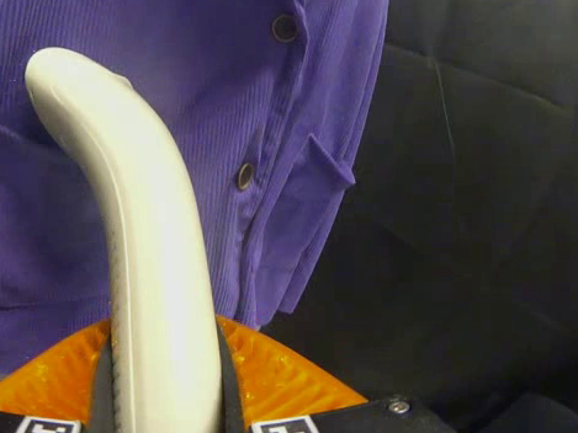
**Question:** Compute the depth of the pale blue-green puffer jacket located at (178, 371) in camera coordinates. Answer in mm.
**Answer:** Can't see any pale blue-green puffer jacket.

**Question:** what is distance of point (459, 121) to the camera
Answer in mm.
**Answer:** 707

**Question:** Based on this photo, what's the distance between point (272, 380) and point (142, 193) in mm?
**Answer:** 77

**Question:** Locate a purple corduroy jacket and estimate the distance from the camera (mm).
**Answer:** (132, 60), 204 mm

